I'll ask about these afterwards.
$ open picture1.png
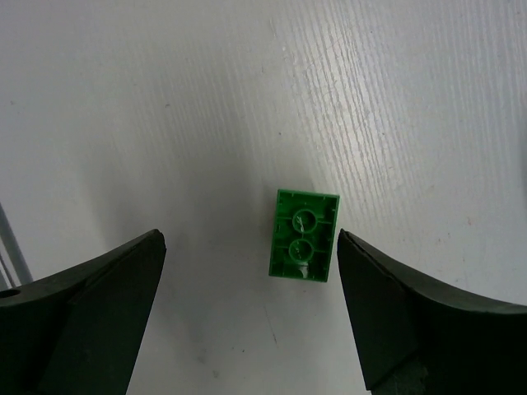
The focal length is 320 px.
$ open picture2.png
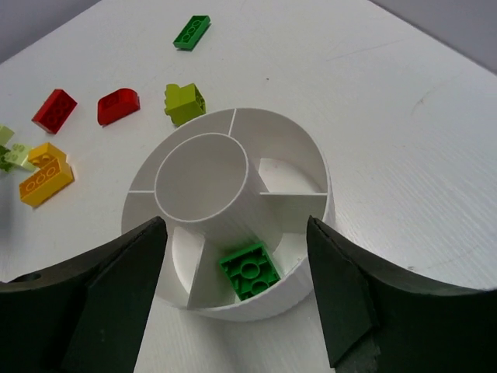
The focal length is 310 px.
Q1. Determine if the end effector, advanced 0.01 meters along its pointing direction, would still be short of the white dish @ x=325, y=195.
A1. yes

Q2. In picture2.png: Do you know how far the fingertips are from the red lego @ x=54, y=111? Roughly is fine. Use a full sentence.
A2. Measured from the fingertips, the red lego @ x=54, y=111 is 0.45 meters away.

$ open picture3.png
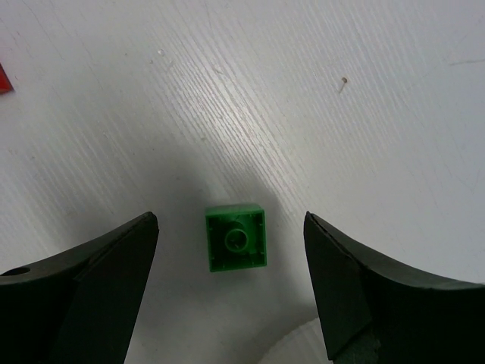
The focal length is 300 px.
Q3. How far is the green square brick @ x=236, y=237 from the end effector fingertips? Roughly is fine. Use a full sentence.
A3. Measured from the fingertips, the green square brick @ x=236, y=237 is 0.02 meters away.

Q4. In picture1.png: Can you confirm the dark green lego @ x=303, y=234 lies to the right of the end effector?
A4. yes

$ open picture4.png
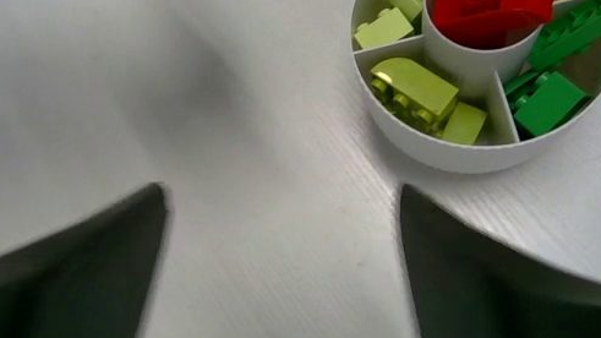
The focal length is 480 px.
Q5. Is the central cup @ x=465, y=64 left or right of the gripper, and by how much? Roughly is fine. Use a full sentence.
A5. I need to move sideways to line up with the central cup @ x=465, y=64, and the move is 0.09 meters to the right.

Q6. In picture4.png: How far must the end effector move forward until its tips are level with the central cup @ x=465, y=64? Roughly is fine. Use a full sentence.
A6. Along where the gripper points, the separation between its tips and the central cup @ x=465, y=64 is 0.11 meters.

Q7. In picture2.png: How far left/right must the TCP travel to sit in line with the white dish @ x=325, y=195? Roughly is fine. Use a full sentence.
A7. The left/right displacement of the white dish @ x=325, y=195 relative to the tool tip is 0.05 meters to the right.

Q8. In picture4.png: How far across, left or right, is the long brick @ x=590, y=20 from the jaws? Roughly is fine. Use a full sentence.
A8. The lateral move that lines the hand up with the long brick @ x=590, y=20 is 0.15 meters to the right.

